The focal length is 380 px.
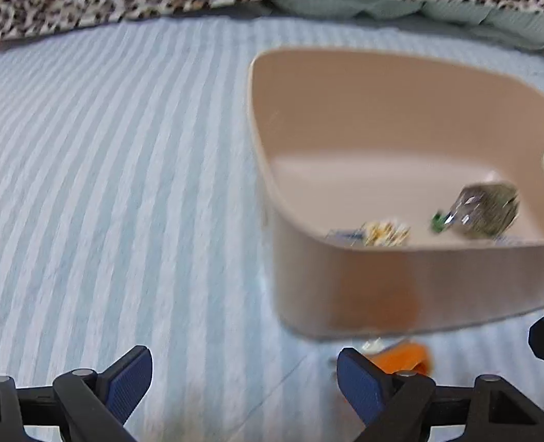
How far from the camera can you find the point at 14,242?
0.27 meters

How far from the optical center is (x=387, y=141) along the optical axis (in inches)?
13.90

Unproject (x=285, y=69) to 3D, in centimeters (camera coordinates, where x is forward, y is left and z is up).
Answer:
(28.7, -1.2, 11.9)

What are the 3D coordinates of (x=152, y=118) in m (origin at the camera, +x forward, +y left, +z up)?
(0.388, 0.126, 0.112)

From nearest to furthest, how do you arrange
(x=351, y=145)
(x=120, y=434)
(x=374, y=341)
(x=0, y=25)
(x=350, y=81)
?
(x=120, y=434), (x=374, y=341), (x=350, y=81), (x=351, y=145), (x=0, y=25)

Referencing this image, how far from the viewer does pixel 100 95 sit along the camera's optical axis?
0.42 metres

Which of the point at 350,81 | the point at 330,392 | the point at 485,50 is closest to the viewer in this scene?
the point at 330,392

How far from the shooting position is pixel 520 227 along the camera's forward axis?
32.5cm

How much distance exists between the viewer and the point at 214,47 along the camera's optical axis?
513mm

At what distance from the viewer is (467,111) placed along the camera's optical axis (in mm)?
334

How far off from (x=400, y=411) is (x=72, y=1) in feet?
2.36

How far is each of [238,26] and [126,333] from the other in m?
0.50

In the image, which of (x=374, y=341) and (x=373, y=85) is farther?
(x=373, y=85)

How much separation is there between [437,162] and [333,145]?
4.54 inches

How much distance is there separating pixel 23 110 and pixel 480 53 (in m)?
0.75

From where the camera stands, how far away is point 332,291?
18.5cm

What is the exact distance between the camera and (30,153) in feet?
1.14

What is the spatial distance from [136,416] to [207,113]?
11.99 inches

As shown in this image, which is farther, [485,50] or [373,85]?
[485,50]

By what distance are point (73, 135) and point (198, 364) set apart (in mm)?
285

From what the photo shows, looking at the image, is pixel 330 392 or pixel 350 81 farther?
pixel 350 81

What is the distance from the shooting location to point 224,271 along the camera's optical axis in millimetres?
273

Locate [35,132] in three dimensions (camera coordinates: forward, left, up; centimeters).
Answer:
(37.2, 26.6, 10.8)
